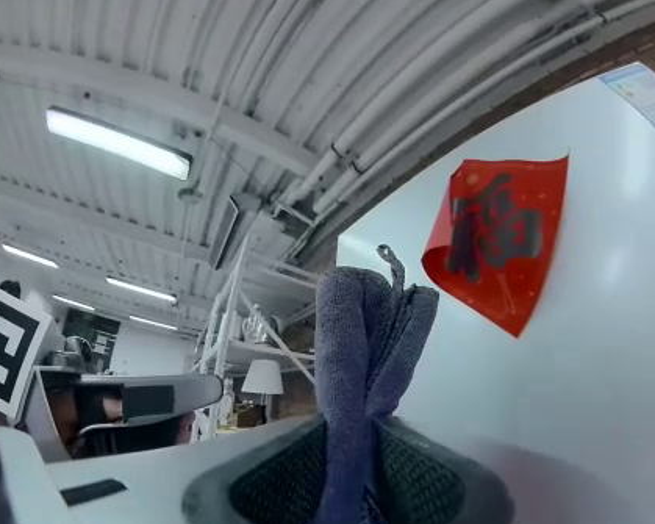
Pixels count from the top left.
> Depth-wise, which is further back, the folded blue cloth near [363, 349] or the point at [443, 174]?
It would be the point at [443, 174].
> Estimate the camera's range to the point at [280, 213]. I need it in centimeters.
That's 193.4 cm.
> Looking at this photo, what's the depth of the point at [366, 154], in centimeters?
That's 133.7 cm.
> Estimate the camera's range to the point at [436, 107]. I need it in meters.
It's about 1.031 m away.
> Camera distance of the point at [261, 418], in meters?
1.020 m or so.
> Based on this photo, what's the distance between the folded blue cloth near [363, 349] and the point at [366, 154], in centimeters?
The distance is about 141.9 cm.
